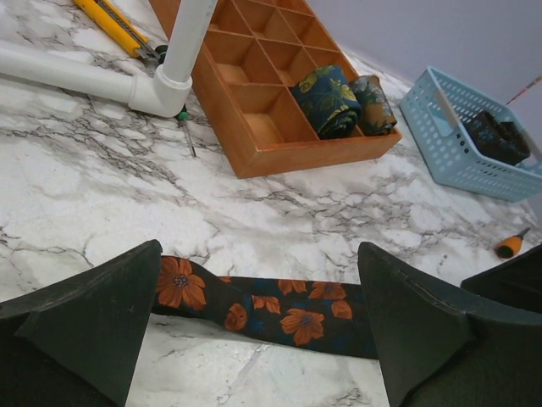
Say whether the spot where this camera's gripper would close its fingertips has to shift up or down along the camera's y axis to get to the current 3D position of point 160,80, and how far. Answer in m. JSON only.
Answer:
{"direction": "up", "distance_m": 0.133}

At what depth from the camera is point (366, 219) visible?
416 mm

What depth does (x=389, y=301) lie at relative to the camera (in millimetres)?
110

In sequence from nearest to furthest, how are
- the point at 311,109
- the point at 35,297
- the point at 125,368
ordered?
the point at 35,297
the point at 125,368
the point at 311,109

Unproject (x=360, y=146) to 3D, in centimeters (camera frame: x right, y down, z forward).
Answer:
(11.0, -7.8, 42.1)

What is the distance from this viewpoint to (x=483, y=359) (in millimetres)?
62

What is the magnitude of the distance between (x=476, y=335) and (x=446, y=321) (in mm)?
11

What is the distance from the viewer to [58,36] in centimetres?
33.0

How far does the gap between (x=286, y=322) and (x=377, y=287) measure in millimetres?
170

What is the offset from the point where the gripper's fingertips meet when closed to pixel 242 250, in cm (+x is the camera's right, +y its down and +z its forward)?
(-2.2, 2.0, 15.6)

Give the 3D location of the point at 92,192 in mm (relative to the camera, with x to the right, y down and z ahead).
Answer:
(-145, -13, 265)

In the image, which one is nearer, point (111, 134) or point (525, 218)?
point (111, 134)

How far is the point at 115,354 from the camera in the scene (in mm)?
106

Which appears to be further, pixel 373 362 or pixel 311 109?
pixel 311 109

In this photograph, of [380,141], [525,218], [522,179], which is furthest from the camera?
[525,218]

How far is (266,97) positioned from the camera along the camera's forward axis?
0.392m

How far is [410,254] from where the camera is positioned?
42.2cm

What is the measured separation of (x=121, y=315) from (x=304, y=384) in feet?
0.676

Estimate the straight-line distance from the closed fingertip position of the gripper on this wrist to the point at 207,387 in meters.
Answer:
0.142

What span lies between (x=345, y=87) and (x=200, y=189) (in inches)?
7.86

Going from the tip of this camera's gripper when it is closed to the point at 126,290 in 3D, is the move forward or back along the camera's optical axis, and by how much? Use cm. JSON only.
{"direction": "back", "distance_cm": 3.5}

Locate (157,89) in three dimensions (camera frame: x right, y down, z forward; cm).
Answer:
(-10.8, -10.9, 30.5)

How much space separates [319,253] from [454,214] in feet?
0.998

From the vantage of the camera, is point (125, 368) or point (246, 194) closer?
point (125, 368)

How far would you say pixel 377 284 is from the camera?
12.3cm

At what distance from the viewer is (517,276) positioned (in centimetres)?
28.2

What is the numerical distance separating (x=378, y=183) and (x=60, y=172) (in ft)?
1.252
